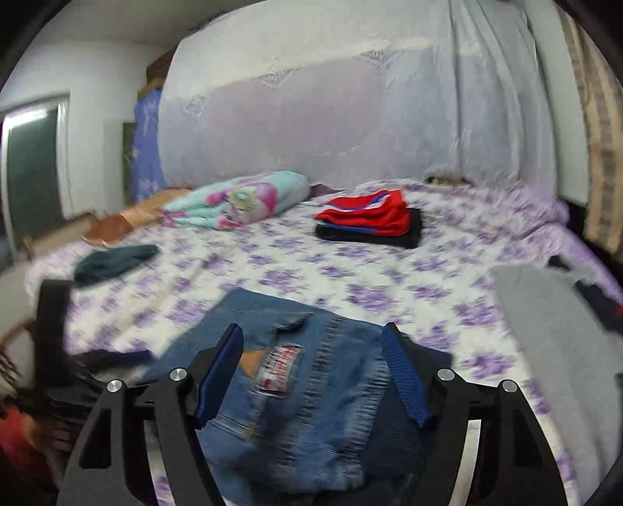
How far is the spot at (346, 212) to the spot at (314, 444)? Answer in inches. The distance is about 20.5 inches.
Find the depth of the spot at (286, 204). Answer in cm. The spot at (286, 204) sits about 82.2 centimetres away.
